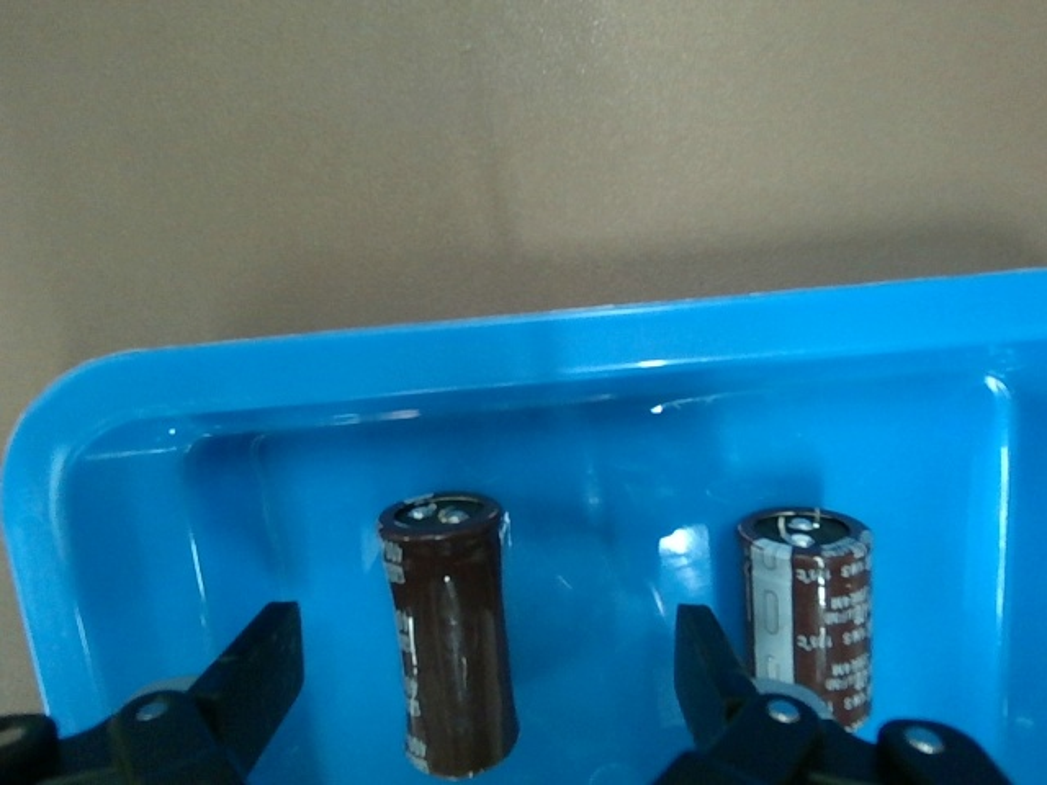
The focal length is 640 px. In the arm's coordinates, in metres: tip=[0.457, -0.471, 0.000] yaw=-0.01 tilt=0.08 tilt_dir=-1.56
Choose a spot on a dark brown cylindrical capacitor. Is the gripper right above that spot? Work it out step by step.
Dark brown cylindrical capacitor: at (442, 538)
Going straight down, the gripper lands at: (488, 639)
Offset right in the image ≈ -0.007 m
Offset up in the image ≈ 0.037 m
Image right, in the arm's axes = (cos(yaw), sin(yaw)) = (cos(-0.01), sin(-0.01)) = (1.000, -0.010)
Image up, in the arm's axes = (-sin(yaw), cos(yaw)) = (0.010, 1.000)
Move = offset right × image right + offset up × image up = -0.007 × (1.000, -0.010) + 0.037 × (0.010, 1.000) = (-0.007, 0.037) m
New position = tip + move = (0.457, -0.471) + (-0.007, 0.037) = (0.450, -0.434) m
Distance to move = √((-0.007)² + 0.037²) = 0.038 m
Lined up (within 0.02 m)? 0.038 ≥ 0.02, so no
